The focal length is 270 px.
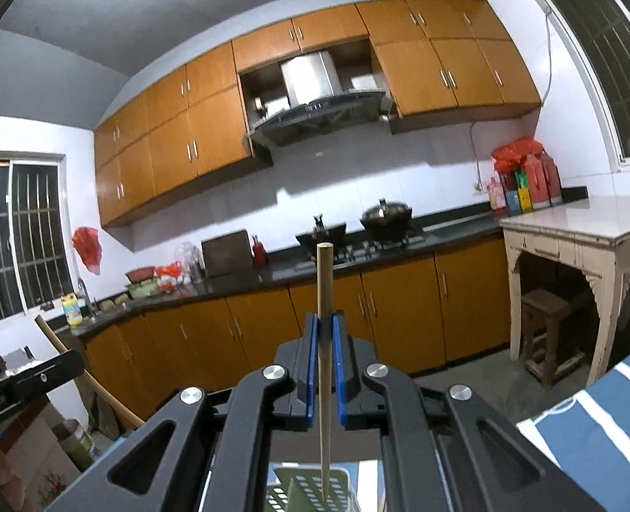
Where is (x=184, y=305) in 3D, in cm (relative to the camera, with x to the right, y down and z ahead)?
(-81.7, 30.9, 152.4)

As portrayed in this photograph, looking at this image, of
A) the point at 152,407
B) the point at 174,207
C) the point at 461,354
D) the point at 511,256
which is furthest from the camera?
the point at 174,207

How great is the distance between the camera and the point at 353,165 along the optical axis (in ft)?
5.85

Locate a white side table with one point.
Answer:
(587, 234)

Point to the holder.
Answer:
[308, 495]

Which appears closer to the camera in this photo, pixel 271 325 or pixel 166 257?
pixel 271 325

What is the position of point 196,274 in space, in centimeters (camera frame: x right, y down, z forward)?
(-95.3, 15.3, 201.8)

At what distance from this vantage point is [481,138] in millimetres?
1572

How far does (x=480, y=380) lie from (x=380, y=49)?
2.02m

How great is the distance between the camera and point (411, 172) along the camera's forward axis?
1717 millimetres

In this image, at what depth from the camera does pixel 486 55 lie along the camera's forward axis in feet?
3.72

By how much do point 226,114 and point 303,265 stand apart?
1096mm

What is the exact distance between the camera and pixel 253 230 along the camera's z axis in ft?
6.49

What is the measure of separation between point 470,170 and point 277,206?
1437mm

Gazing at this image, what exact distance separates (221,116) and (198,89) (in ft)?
1.15

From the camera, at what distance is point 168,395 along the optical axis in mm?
1602

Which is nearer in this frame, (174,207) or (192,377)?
(192,377)

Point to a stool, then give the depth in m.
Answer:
[543, 312], 0.804 m

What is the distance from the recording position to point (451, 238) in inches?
48.47

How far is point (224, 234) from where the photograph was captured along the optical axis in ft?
6.64
